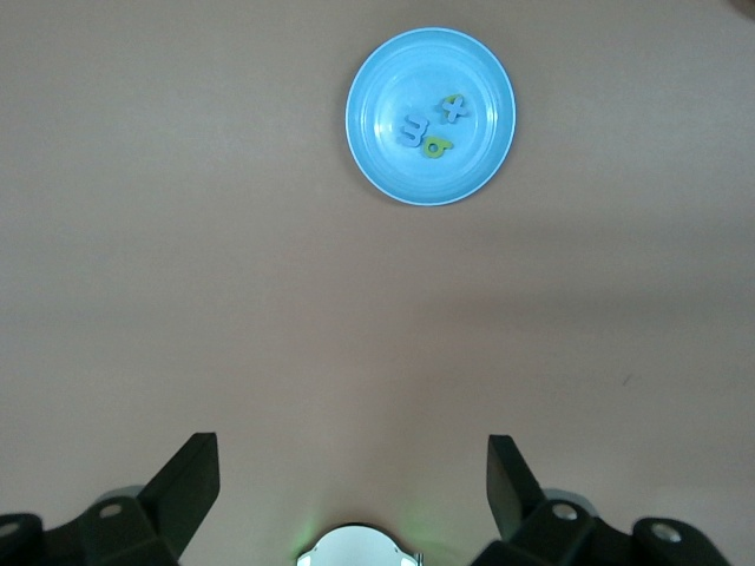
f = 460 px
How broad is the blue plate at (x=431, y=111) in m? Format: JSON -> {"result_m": 0.198}
